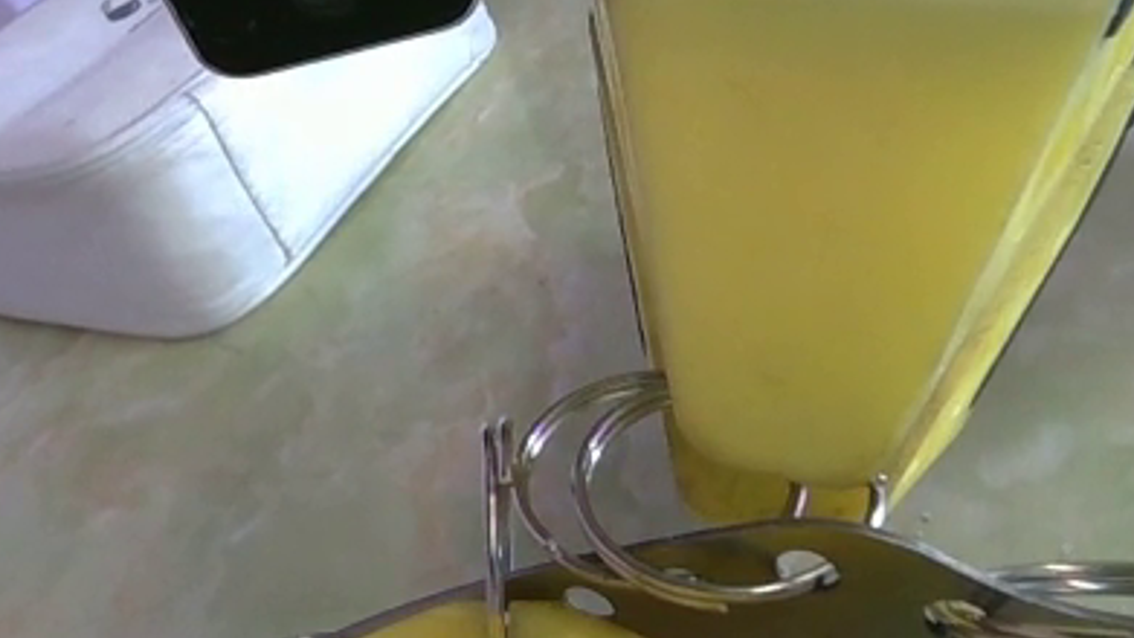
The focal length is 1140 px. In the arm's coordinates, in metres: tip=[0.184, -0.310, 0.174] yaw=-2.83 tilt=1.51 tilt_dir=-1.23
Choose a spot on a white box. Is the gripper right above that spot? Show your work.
White box: at (85, 181)
Where the gripper would land: below the picture
Offset right in the picture: about -0.195 m
Offset up in the picture: about 0.297 m
Picture right, in the arm's axes = (cos(yaw), sin(yaw)) = (cos(-2.83), sin(-2.83)) = (-0.952, -0.307)
Picture up, in the arm's axes = (-sin(yaw), cos(yaw)) = (0.307, -0.952)
Move = offset right * picture right + offset up * picture up = -0.195 * (-0.952, -0.307) + 0.297 * (0.307, -0.952) = (0.277, -0.223) m
Goal = tip + move = (0.184, -0.310) + (0.277, -0.223) = (0.461, -0.533) m
Distance to move = sqrt(0.277^2 + (-0.223)^2) = 0.356 m
Lined up (within 0.02 m)? 0.356 >= 0.02, so no
